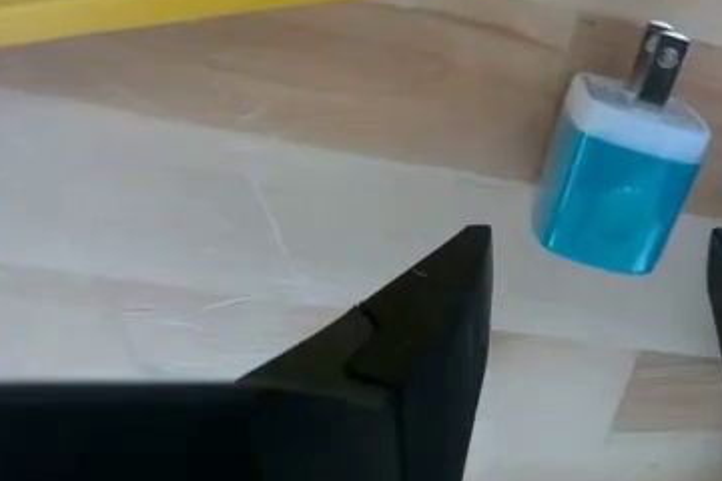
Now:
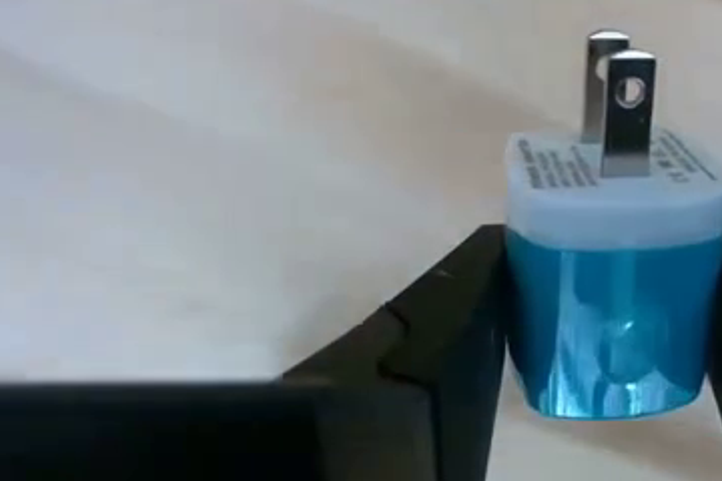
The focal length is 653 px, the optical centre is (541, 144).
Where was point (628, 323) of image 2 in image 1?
moved
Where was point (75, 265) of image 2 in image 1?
out of view
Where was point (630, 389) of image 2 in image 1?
moved
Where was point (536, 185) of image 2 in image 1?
moved
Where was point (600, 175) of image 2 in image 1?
moved
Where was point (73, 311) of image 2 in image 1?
out of view
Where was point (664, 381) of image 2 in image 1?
moved
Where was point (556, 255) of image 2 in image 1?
moved
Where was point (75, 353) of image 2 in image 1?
out of view
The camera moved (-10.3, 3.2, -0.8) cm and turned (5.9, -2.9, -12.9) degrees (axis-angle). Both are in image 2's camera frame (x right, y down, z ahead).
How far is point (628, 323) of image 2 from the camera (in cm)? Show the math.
Match in image 1: it moved, so can't triangulate
Depth ≈ 8.4 cm
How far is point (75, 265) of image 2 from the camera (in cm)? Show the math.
Match in image 1: out of view, so can't triangulate
Depth ≈ 17.9 cm
